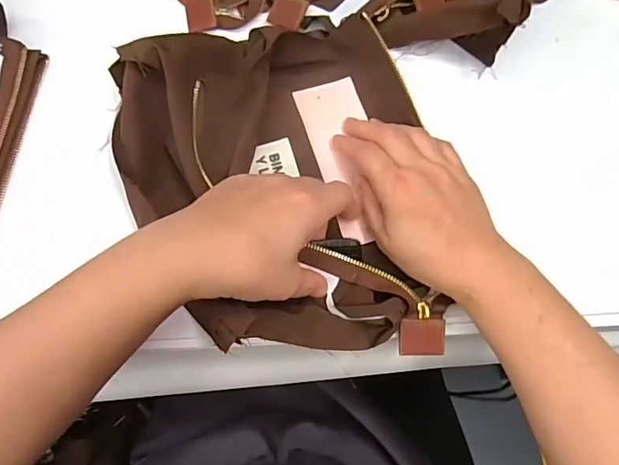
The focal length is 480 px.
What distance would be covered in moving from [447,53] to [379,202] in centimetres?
18.0

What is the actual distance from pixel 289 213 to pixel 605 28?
37.5cm

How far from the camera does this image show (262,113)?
40.4 centimetres

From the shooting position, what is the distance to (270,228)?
0.279m

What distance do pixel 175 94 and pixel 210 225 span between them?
0.138m

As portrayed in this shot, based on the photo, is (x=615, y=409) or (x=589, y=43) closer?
(x=615, y=409)

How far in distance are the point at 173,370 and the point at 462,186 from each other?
0.270m

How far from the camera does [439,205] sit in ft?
1.104

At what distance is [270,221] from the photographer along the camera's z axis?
11.01 inches

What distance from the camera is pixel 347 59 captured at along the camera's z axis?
42.9 centimetres

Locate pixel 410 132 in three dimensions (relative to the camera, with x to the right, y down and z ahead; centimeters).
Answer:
(7.6, -7.5, 37.4)

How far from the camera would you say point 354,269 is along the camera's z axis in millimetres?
358

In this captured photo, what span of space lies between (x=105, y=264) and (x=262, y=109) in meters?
0.197

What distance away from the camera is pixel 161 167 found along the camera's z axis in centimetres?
37.8

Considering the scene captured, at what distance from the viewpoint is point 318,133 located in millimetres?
411

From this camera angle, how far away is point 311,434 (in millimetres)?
492

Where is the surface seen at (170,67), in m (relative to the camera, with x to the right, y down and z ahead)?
(-0.102, -0.118, 0.355)

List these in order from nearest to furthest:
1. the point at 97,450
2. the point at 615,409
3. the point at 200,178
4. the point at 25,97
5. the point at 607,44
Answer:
the point at 615,409, the point at 200,178, the point at 25,97, the point at 607,44, the point at 97,450

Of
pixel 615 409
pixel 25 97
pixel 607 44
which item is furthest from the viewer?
pixel 607 44

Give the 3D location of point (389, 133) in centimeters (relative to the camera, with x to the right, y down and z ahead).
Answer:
(6.0, -7.4, 37.1)

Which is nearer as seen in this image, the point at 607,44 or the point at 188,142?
the point at 188,142

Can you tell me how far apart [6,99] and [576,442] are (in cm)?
49.0
